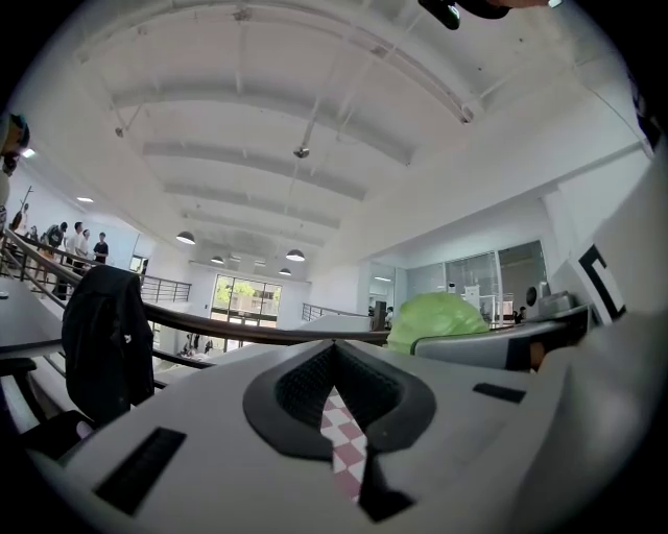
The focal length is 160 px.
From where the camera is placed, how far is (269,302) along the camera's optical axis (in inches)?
220.64

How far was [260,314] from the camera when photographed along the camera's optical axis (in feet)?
17.767

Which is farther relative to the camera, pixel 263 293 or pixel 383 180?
pixel 263 293

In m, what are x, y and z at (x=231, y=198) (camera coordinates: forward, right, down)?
(3.552, -2.674, -1.775)

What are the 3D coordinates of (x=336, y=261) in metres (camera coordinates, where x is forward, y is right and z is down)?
(4.377, 0.108, -0.127)

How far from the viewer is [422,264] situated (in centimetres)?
376.6

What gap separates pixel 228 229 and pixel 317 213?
3232mm

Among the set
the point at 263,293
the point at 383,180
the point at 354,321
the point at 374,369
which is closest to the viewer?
the point at 374,369

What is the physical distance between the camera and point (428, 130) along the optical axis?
1.643m

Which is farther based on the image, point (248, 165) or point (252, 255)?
point (252, 255)

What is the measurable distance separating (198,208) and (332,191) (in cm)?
409.3

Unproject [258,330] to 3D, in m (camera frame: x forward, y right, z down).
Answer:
(0.644, -0.335, 0.291)

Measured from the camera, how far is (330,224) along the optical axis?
450.2 centimetres

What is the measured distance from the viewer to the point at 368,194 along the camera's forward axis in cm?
332.2

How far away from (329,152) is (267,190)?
1.829 meters

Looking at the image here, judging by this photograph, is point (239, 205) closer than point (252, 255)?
Yes

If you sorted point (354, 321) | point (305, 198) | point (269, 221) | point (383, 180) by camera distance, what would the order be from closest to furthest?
point (354, 321), point (383, 180), point (305, 198), point (269, 221)

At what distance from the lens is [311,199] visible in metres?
3.699

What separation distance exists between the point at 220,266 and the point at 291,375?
6.842 meters

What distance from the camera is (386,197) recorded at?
2811 mm

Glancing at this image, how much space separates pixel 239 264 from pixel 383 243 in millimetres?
5318

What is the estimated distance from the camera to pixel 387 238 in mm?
2693

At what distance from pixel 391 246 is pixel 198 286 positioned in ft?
22.422
